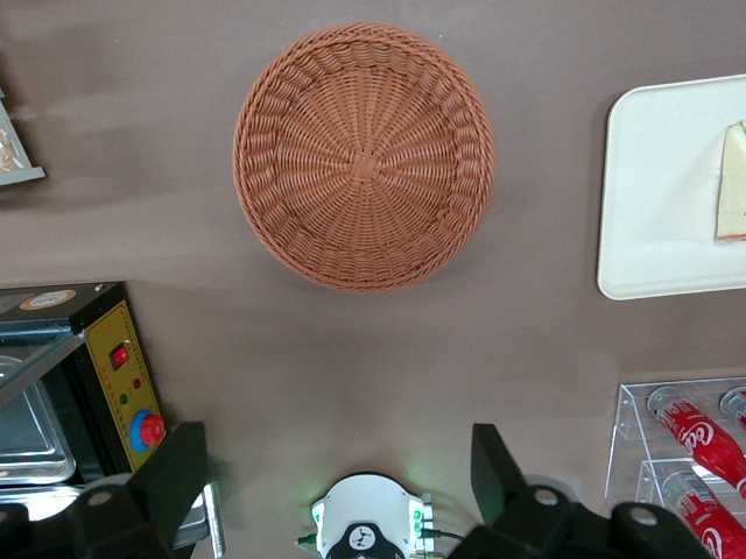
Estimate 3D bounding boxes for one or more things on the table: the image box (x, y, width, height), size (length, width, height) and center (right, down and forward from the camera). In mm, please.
- round wicker basket: [233, 23, 262, 269]; [282, 279, 60]; [-9, -130, 531] mm

